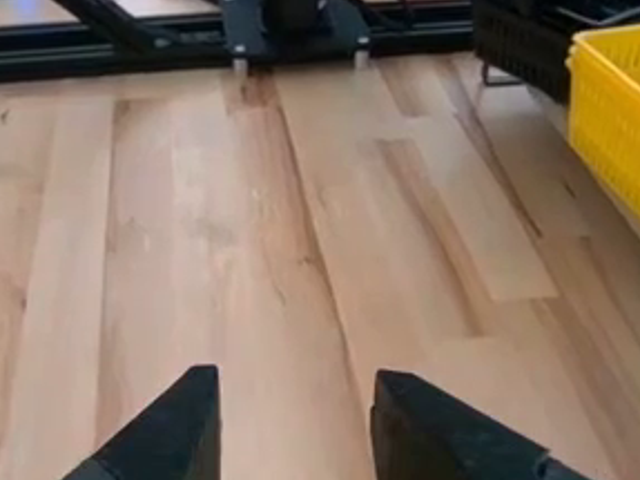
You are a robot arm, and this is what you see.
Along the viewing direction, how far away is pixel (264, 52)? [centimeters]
I'd say 62.1 cm.
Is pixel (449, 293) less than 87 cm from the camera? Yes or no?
Yes
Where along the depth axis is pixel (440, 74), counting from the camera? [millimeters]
Estimated at 647 mm.
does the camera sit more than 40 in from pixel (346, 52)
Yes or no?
No
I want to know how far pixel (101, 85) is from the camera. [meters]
I'd estimate 0.608 m.
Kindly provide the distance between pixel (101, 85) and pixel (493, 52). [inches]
~12.6 in
